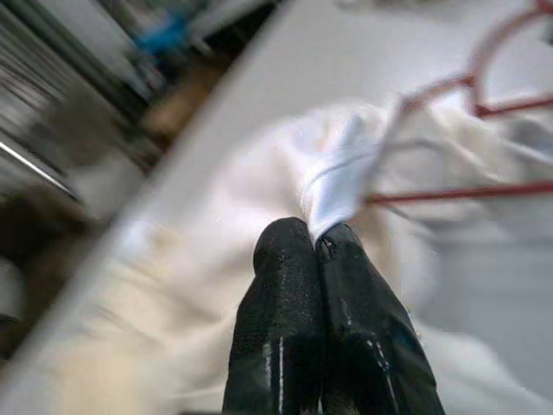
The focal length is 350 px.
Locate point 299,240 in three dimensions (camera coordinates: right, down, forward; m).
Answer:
(0.005, 0.007, 0.079)

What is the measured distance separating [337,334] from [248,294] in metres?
0.018

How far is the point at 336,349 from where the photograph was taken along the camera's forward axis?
2.37 inches

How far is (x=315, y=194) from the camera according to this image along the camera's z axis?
0.094 metres

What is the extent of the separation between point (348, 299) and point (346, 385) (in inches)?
0.57

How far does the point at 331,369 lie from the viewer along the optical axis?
0.061 meters

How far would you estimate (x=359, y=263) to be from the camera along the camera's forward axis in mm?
69

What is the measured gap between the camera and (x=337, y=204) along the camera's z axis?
0.091m

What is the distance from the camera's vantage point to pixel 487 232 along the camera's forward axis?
0.792 feet

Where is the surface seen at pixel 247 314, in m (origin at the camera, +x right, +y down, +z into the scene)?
(-0.006, 0.019, 0.063)

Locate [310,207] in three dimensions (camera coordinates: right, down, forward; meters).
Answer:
(0.009, 0.000, 0.092)

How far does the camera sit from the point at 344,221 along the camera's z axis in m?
0.087

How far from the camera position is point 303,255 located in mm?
74

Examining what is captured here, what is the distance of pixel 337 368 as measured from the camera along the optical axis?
0.061 m
